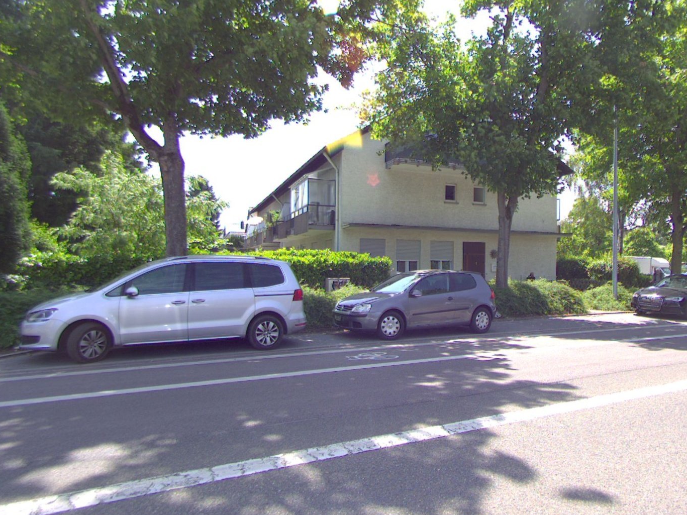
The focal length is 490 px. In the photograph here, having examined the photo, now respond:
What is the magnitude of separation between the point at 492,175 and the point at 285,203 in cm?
1882

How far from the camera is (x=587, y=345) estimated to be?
8.93m

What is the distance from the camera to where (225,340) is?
10111mm

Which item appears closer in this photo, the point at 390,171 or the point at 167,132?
the point at 167,132

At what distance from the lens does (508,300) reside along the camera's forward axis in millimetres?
15064

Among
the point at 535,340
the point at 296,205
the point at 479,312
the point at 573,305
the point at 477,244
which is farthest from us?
the point at 296,205

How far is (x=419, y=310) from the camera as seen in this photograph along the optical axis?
1098 centimetres

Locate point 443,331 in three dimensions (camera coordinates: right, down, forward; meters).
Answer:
(2.31, 1.66, 11.31)

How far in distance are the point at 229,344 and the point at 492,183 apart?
30.9ft

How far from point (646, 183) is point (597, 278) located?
4978 millimetres

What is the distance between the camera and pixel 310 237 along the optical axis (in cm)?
2745

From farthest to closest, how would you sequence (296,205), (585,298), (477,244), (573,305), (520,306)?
(296,205), (477,244), (585,298), (573,305), (520,306)

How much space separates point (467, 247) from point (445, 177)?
3.53 m

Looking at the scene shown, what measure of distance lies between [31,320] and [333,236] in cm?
1537

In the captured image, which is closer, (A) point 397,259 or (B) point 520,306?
(B) point 520,306

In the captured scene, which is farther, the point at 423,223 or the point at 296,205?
the point at 296,205

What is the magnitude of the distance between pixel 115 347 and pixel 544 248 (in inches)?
871

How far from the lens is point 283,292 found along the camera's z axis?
31.7 feet

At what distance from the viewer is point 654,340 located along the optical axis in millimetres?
9555

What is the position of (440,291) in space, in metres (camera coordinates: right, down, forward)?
(2.27, 0.75, 11.34)

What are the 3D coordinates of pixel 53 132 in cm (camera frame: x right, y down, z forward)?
(-1399, -580, 2541)

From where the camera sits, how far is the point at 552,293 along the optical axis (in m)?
16.2

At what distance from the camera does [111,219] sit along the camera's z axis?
52.8ft
